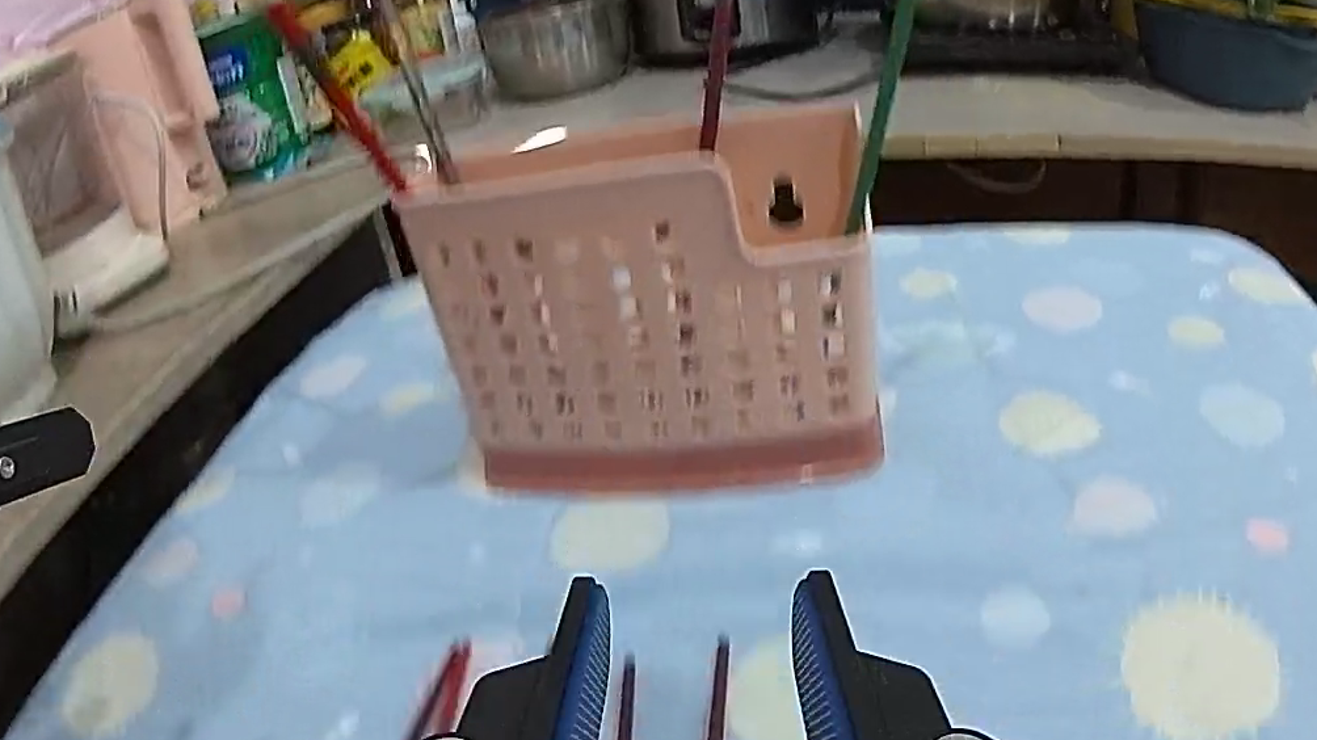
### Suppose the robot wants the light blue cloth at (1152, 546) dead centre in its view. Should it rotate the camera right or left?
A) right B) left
A

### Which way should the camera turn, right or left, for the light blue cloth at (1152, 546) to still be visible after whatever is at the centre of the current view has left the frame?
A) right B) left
A

